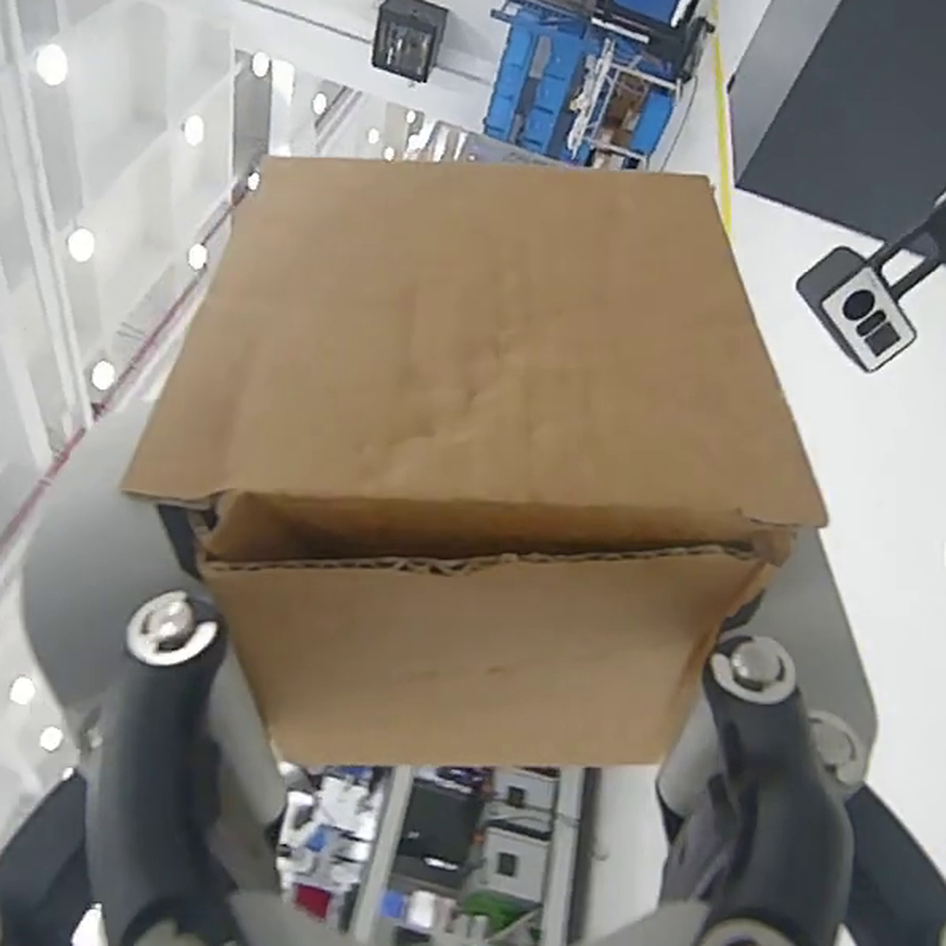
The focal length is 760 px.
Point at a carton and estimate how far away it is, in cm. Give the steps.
Position in the image: (455, 387)
Edges: (132, 459), (808, 464)
Size in the image = √((808 - 132)² + (464 - 459)²) = 676 px
Real size ≈ 8.6 cm
Depth = focal length × real size / size in the image = 760 × 8.6 / 676 = 9.7 cm
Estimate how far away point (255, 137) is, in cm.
700.4
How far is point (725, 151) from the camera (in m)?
4.551
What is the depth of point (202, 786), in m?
0.078
